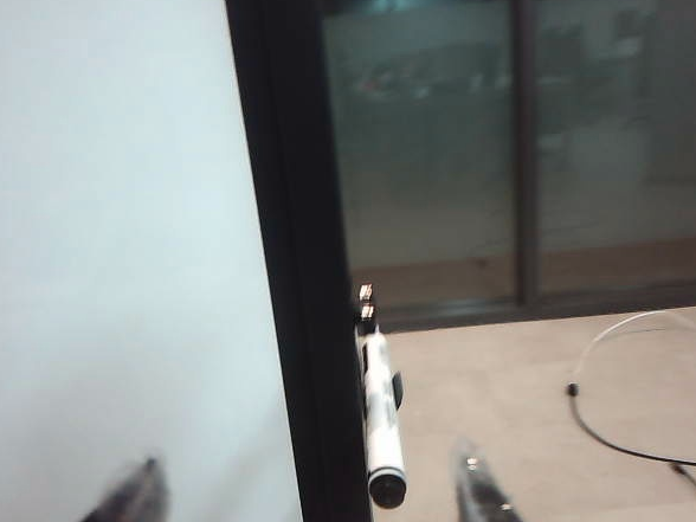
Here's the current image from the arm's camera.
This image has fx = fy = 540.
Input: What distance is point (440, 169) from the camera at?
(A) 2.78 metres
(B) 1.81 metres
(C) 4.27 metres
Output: (B)
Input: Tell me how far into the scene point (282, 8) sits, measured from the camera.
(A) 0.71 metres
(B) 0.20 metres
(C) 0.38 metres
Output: (B)
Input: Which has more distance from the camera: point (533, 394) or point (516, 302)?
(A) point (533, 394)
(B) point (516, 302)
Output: (B)
